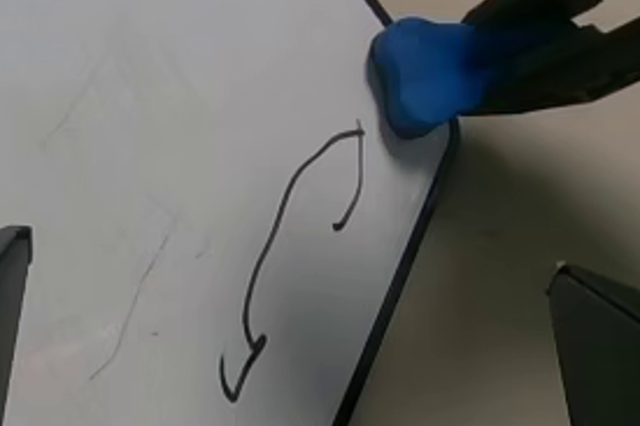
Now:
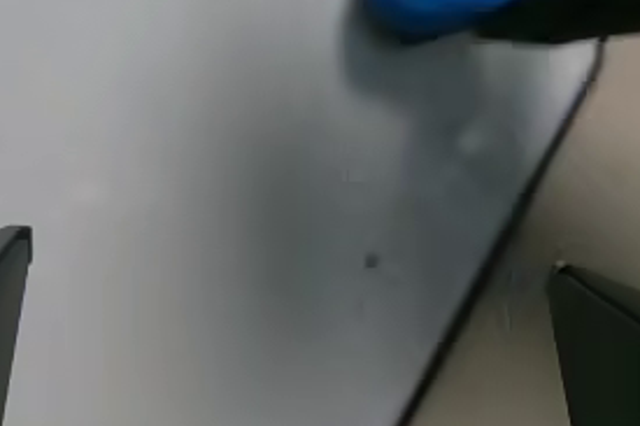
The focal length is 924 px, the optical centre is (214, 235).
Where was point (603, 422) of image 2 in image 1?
on the gripper
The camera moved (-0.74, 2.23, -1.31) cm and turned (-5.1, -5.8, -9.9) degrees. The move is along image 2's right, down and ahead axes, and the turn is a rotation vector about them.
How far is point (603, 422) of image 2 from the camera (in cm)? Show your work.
Same point in image 1: it moves with the camera, so can't triangulate
Depth by eye ≈ 10.9 cm
